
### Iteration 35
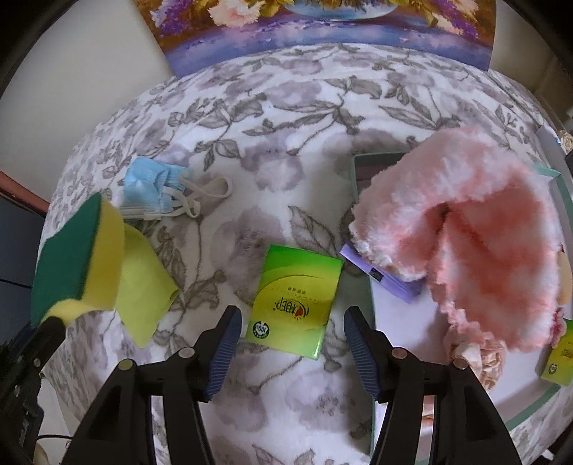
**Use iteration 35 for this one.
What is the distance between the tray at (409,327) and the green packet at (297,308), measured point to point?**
7.8 cm

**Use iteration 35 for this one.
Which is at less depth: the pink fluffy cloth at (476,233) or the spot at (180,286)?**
the pink fluffy cloth at (476,233)


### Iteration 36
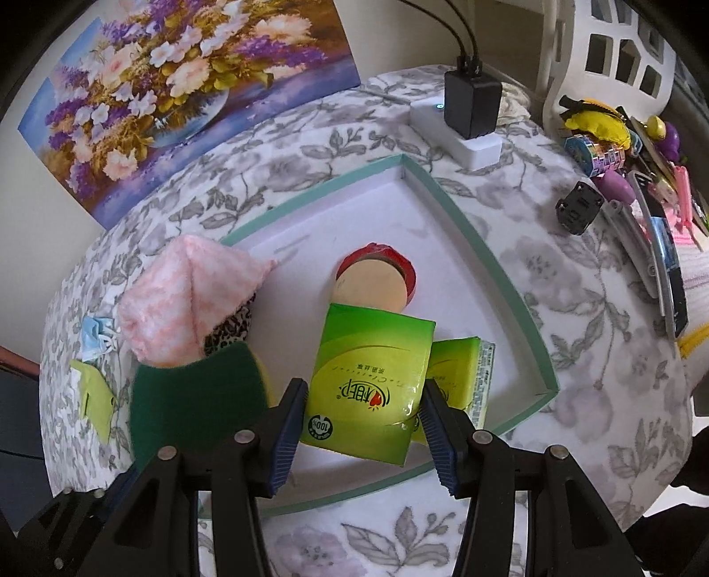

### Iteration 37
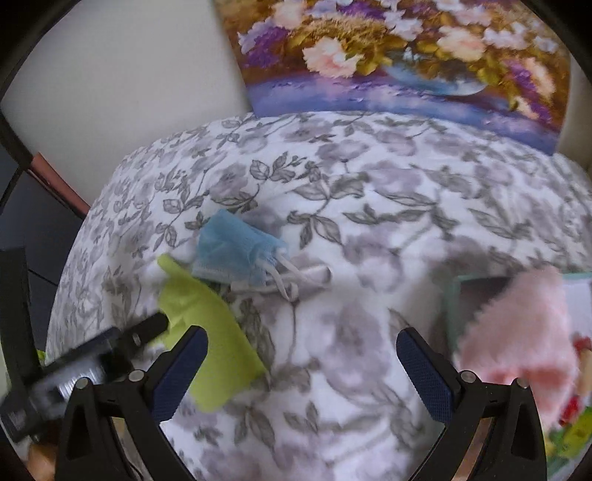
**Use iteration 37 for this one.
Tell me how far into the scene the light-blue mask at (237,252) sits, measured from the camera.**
19.8 cm

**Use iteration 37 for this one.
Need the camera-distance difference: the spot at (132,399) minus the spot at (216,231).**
-16.3 cm

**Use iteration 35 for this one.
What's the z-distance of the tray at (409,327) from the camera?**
12.7 cm

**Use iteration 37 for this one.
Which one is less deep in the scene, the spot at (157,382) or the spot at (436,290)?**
the spot at (157,382)

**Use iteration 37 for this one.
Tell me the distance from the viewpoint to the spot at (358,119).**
28.7 cm

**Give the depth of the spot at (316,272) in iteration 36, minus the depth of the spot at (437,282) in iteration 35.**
14.6 cm

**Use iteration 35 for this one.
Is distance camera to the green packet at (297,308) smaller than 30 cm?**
yes

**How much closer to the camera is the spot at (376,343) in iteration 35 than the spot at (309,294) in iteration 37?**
11.6 cm

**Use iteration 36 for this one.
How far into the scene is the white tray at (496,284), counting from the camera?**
17.4 cm

